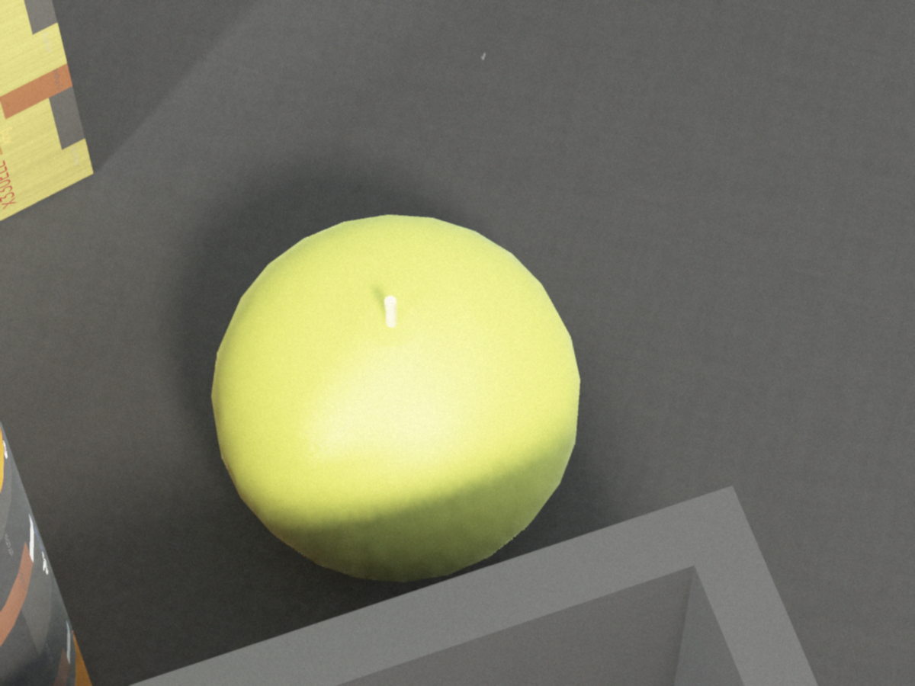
Report the depth value at point (208,672). (Unit: mm) -> 575 mm
How far does the camera sit from point (310,651), in mm? -> 576 mm
If I'm looking through this camera, how far away is point (385,583), in mm? -> 711 mm
Along the viewing direction, how far away is point (40,633), in mm? -> 613 mm
How far back from the lens is point (284,322), in mm? -> 661 mm
